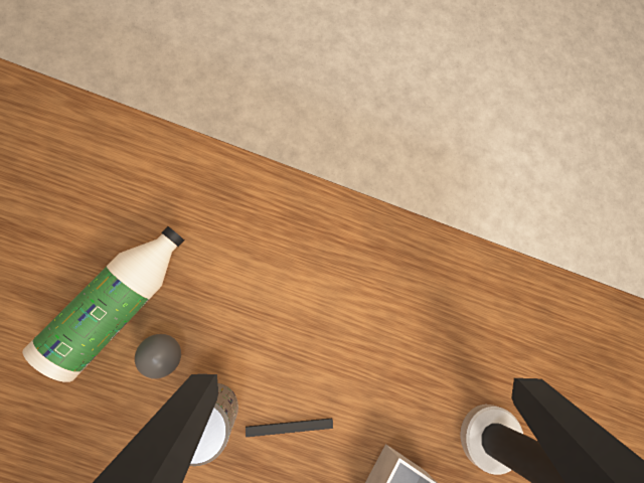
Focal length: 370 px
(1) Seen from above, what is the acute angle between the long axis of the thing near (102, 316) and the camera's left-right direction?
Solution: approximately 51°
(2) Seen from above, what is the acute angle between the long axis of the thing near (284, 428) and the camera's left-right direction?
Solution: approximately 3°
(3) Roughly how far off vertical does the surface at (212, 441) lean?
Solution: approximately 90°
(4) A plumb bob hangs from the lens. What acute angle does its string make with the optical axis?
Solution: approximately 15°
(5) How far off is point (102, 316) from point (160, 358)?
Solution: approximately 3 inches
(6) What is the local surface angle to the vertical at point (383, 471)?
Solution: approximately 0°
